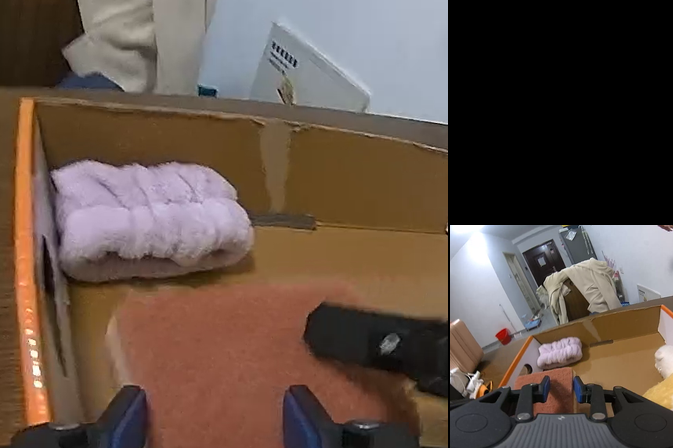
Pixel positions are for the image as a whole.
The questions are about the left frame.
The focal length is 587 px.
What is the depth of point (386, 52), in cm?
108.4
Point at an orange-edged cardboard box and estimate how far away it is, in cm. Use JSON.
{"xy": [27, 235], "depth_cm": 19.3}
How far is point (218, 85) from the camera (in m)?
1.700
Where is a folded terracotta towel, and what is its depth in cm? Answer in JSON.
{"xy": [222, 352], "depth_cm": 16.8}
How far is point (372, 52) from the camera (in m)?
1.118
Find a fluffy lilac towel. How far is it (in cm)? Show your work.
Location: (151, 219)
Edges: (150, 166), (157, 277)
Size in the image = sqrt((157 - 150)**2 + (277 - 166)**2) = 111 px
Physical size ~ 5.6 cm
Depth = focal length * physical size / size in the image = 587 * 5.6 / 111 = 29.6 cm
